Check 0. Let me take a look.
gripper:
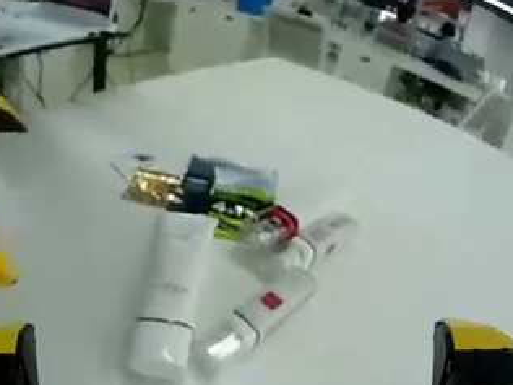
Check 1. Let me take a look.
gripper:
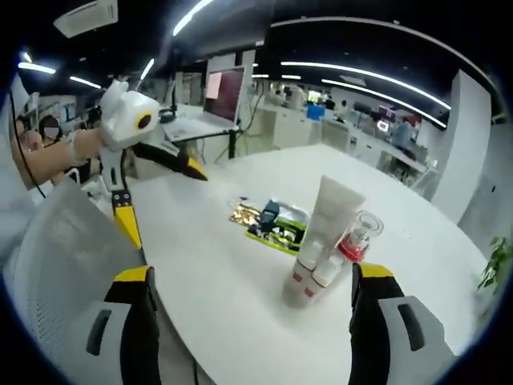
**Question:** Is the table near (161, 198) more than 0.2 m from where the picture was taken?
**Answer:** yes

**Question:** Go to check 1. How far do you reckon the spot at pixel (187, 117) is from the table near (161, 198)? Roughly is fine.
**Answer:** roughly 0.53 m

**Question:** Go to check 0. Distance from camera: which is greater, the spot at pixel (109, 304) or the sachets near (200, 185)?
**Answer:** The sachets near (200, 185), I'd say.

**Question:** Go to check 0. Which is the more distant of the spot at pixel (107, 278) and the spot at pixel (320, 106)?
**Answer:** The spot at pixel (320, 106) is further.

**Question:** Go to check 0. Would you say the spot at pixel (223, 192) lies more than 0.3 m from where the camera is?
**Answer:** yes

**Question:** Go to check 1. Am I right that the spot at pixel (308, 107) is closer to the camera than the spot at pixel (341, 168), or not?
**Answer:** no

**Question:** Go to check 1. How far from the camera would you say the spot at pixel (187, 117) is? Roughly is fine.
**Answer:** About 0.76 m from the camera.

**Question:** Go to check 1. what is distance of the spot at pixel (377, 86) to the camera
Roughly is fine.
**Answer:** It's 3.02 m away.

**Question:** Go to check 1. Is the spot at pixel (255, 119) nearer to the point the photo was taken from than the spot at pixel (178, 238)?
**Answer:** no

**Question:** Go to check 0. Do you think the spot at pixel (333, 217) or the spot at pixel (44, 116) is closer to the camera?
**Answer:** The spot at pixel (333, 217) is the nearer one.

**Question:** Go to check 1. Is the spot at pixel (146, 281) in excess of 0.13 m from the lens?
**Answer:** no

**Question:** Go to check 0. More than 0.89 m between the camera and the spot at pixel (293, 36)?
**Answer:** yes

